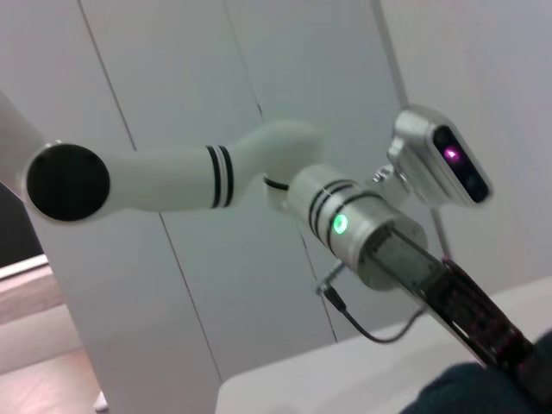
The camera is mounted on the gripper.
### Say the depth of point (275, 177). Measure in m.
In camera coordinates, point (275, 177) has a depth of 0.447 m.

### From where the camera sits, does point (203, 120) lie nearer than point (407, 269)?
no

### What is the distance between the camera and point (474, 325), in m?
The estimated depth of point (474, 325) from the camera is 0.255 m.

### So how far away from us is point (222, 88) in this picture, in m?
Along the camera's viewing axis, point (222, 88) is 1.282 m out.

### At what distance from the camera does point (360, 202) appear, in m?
From the look of it, point (360, 202) is 0.350 m from the camera.

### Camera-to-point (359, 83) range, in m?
The picture puts point (359, 83) at a depth of 1.267 m.

